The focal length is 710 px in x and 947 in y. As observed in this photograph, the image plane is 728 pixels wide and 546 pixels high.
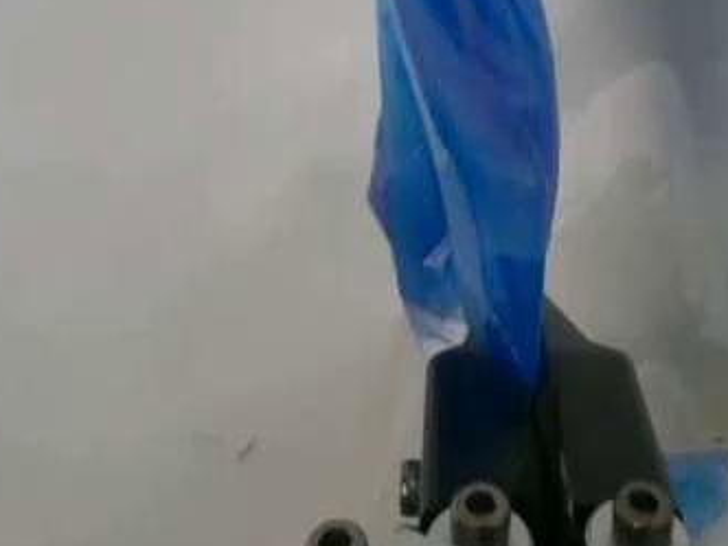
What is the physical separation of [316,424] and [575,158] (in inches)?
6.37

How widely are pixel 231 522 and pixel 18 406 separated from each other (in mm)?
108

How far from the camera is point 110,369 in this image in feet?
1.07

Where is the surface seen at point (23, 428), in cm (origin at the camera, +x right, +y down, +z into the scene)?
(-14.7, 5.2, 32.6)

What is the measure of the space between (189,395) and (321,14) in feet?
0.47

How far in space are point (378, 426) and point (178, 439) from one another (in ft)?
0.33

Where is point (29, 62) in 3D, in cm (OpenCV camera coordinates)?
(-12.1, -5.7, 28.1)

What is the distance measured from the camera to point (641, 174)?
328mm

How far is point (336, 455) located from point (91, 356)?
0.407 feet

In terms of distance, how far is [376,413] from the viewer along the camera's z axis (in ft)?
1.22

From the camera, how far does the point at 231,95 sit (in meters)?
0.30

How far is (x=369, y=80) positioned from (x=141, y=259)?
0.11 m

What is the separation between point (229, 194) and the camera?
31.6cm

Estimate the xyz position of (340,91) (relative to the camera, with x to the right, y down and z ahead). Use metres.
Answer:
(-0.009, -0.058, 0.313)

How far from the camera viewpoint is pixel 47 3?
0.904ft

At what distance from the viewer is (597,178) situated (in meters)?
0.33

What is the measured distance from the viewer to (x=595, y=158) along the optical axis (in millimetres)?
328

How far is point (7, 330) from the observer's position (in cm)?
31.1
